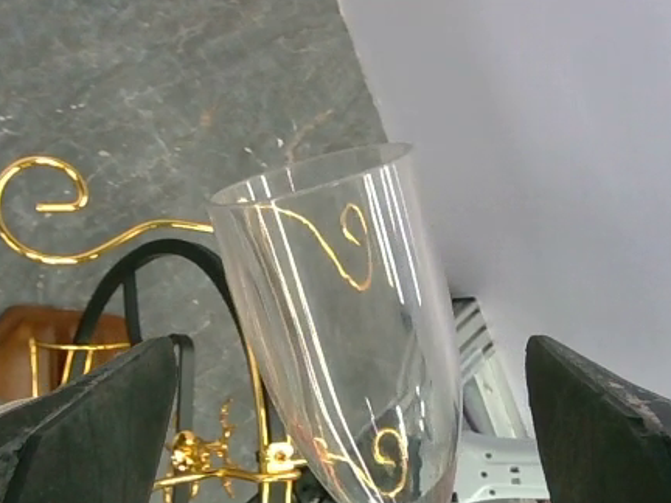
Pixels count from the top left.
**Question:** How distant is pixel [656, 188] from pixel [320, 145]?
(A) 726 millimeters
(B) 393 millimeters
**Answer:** B

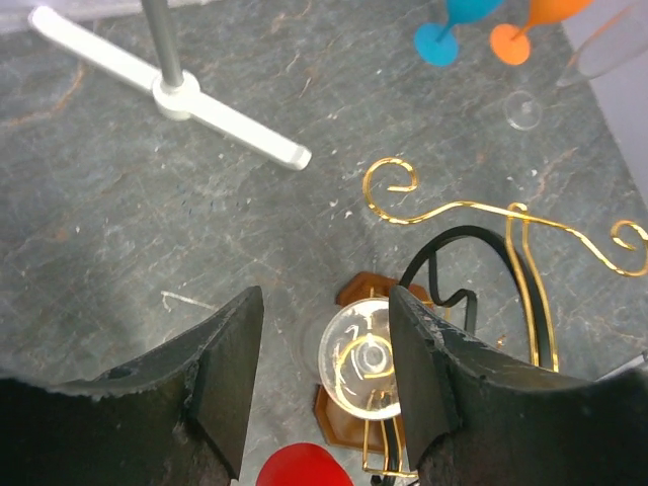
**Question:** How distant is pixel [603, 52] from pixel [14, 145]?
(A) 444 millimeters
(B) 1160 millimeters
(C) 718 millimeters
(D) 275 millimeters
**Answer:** C

